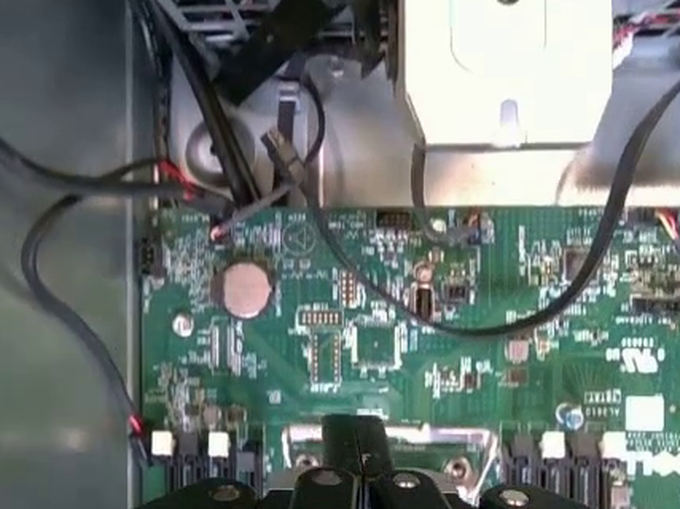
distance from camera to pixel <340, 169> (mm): 247
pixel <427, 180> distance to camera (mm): 244
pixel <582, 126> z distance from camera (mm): 149
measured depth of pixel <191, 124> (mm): 251
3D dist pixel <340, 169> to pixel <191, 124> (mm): 63
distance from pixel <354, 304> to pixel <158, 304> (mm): 74
